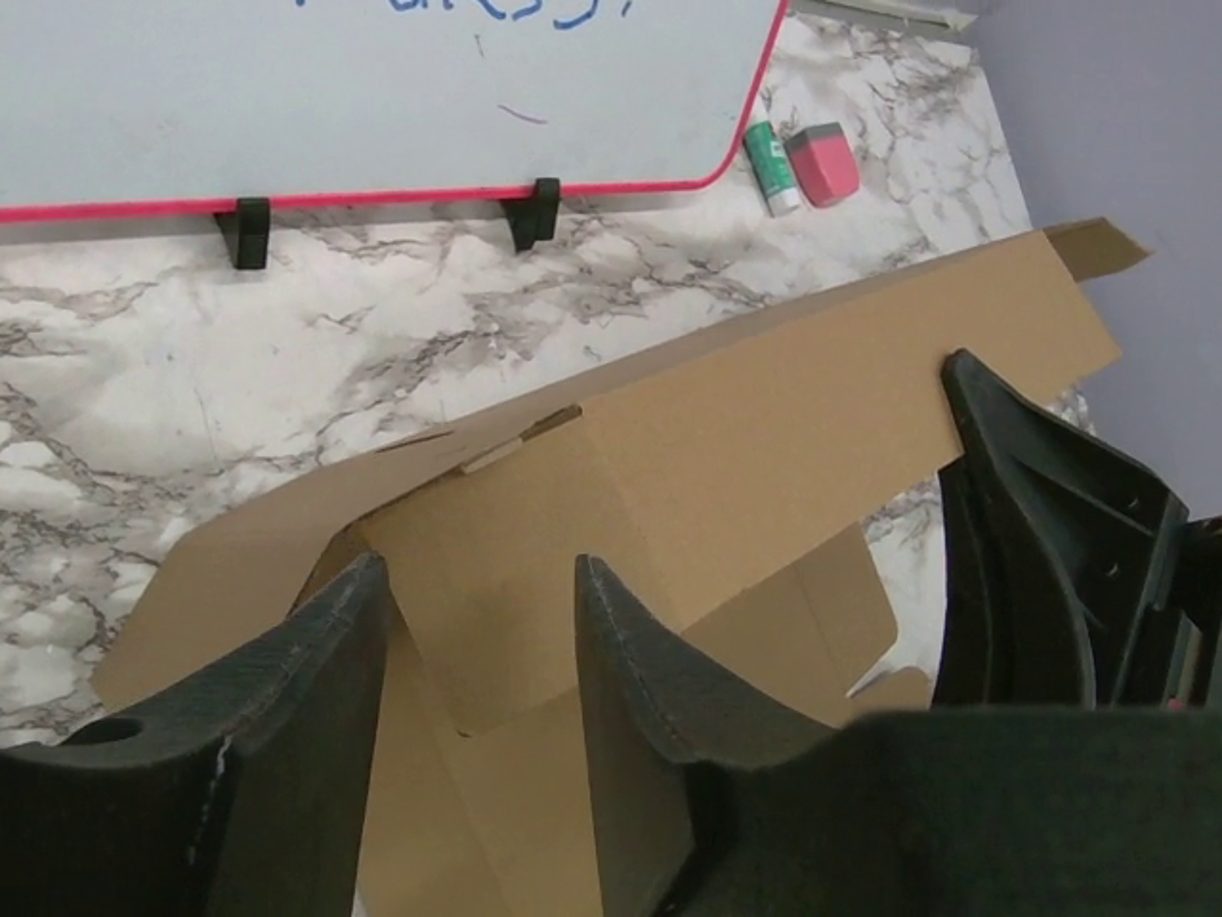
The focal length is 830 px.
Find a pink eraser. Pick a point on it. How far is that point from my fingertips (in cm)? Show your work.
Where the fingertips would meet: at (479, 572), depth ≈ 14.9 cm
Pink eraser: at (818, 148), depth ≈ 56.1 cm
Forward = object depth - fingertip depth = 56.1 - 14.9 = 41.2 cm
Right of the fingertips ≈ 21.1 cm
Down from the fingertips ≈ -23.7 cm
Straight-line distance = √(forward² + right² + down²) = √(41.2² + 21.1² + (-23.7)²) = 52.0 cm
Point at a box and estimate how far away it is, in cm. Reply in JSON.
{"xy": [699, 463], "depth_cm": 20.8}
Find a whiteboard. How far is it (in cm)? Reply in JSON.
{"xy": [14, 109], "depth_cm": 28.0}
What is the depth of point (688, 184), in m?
0.474
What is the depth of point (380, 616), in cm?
11.6
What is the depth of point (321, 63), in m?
0.326
